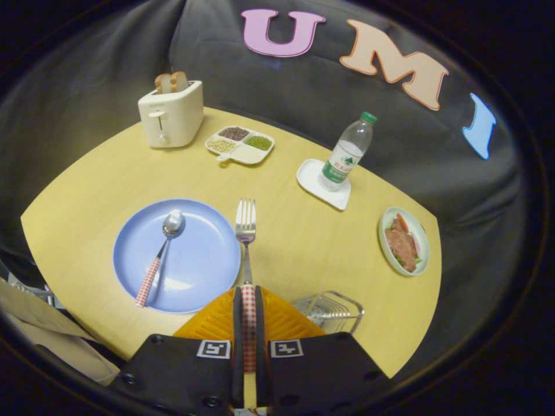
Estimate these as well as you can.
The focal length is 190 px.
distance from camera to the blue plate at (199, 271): 25.5 cm
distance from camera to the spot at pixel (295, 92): 50.7 cm
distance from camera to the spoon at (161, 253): 24.1 cm
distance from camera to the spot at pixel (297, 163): 49.0 cm
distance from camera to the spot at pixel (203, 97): 62.3 cm
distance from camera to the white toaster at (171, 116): 32.9 cm
